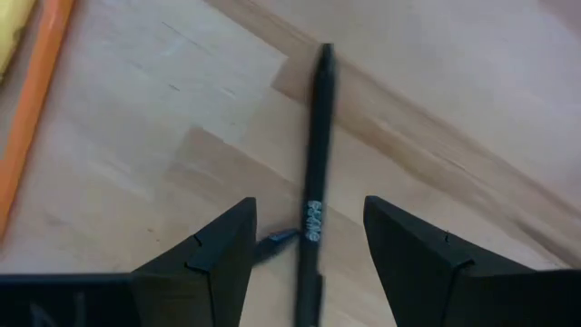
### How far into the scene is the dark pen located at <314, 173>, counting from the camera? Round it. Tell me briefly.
The dark pen located at <314, 173> sits 13 centimeters from the camera.

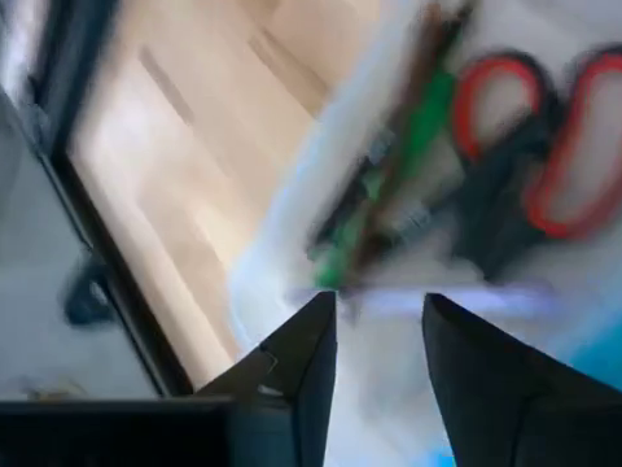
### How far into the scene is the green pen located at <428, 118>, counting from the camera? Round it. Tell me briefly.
The green pen located at <428, 118> sits 20 centimeters from the camera.

